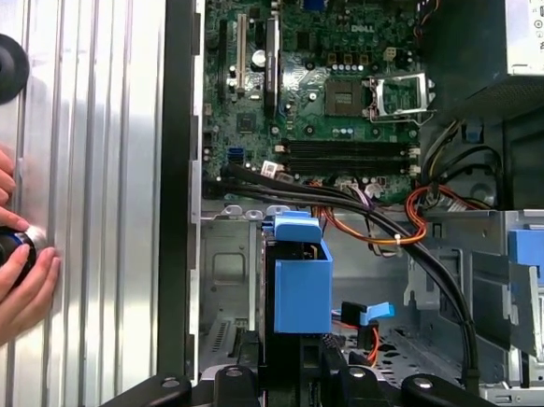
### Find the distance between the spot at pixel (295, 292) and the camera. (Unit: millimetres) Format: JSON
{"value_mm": 124}

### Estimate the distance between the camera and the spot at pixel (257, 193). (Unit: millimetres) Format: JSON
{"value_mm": 342}

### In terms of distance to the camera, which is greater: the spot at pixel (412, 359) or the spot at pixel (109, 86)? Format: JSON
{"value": "spot at pixel (109, 86)"}

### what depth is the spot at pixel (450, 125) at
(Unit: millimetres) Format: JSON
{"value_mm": 414}

